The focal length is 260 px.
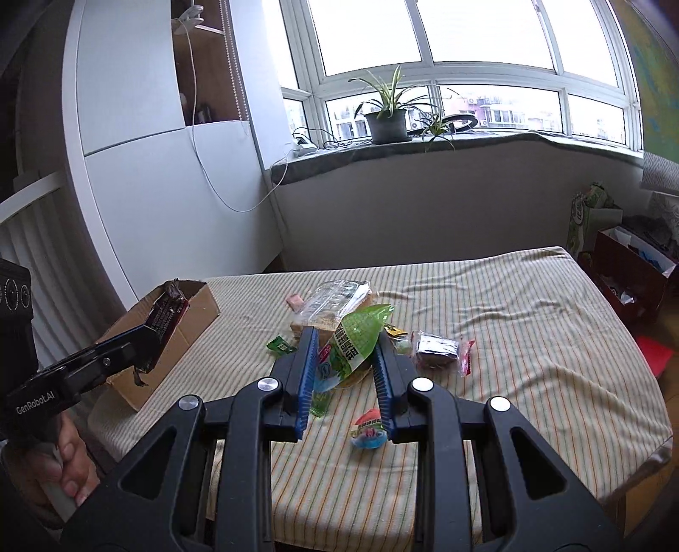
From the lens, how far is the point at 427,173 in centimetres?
73.3

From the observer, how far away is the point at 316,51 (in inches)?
46.04

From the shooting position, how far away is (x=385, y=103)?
0.74 m

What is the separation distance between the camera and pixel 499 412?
6.2 centimetres

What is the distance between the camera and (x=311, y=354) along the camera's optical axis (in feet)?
0.32

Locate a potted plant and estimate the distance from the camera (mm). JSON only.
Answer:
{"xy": [386, 119], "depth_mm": 750}

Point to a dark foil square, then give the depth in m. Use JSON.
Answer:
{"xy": [437, 346], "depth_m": 0.245}

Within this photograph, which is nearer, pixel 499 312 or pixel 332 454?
pixel 332 454

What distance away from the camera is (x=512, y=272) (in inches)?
14.26

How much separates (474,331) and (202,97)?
3.554 feet

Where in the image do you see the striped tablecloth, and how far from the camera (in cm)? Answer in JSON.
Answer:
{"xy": [509, 340], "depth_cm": 25.8}

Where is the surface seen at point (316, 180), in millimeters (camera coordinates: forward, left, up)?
(842, 82, 296)

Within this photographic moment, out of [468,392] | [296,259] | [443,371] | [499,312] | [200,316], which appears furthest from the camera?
[296,259]

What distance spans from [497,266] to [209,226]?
0.68 m

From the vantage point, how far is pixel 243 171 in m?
0.78

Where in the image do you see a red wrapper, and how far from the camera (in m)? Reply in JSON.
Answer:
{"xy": [467, 359], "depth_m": 0.237}

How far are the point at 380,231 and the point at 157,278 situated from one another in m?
0.68

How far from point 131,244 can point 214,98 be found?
0.65 metres

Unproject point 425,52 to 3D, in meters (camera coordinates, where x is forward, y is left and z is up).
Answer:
(1.054, -0.484, 1.235)

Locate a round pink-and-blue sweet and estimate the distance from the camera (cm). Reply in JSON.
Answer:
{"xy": [368, 431], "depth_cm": 19.3}

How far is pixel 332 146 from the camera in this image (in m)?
1.14

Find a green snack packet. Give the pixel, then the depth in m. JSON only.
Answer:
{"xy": [352, 344], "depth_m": 0.104}

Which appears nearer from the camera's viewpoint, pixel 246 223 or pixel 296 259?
pixel 246 223
